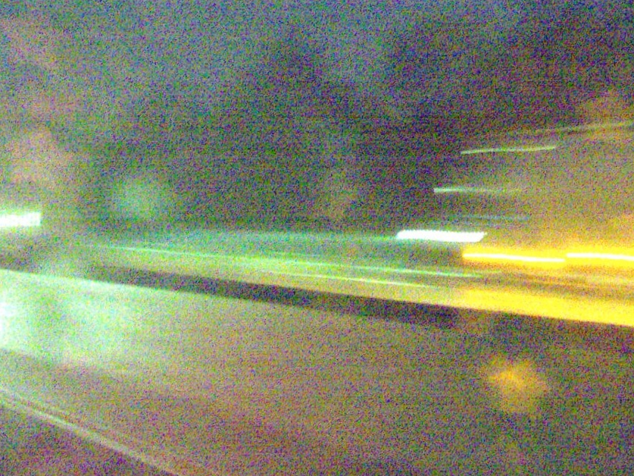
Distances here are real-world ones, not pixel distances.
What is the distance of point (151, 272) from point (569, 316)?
10.5m

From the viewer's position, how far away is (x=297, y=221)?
4586 cm

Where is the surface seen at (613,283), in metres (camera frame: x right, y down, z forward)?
(6.13, 0.93, 15.18)

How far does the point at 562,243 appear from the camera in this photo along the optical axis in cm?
1628

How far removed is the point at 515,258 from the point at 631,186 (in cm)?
333

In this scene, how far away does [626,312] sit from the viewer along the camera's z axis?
14902 millimetres

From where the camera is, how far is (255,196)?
238cm

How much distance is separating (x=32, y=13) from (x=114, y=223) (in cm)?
5889

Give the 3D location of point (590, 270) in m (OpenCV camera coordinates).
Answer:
(5.75, 0.68, 15.49)

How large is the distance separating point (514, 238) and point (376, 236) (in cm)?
2386

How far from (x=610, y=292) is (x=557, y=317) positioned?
4.65ft

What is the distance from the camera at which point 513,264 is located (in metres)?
17.1

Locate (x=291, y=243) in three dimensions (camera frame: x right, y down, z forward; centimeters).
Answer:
(-138, 26, 4302)

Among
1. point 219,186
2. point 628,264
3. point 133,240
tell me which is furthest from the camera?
point 133,240

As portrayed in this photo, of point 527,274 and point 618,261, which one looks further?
point 527,274

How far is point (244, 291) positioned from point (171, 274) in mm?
8097

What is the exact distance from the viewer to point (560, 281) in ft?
52.8

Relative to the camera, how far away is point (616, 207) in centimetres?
1498

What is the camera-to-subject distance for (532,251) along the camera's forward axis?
16790mm

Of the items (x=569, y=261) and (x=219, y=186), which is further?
(x=569, y=261)

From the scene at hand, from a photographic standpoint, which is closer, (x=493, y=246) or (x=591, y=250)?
(x=591, y=250)

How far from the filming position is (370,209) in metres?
43.6

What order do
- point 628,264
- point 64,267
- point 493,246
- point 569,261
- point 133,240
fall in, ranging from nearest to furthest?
point 64,267 → point 628,264 → point 569,261 → point 493,246 → point 133,240
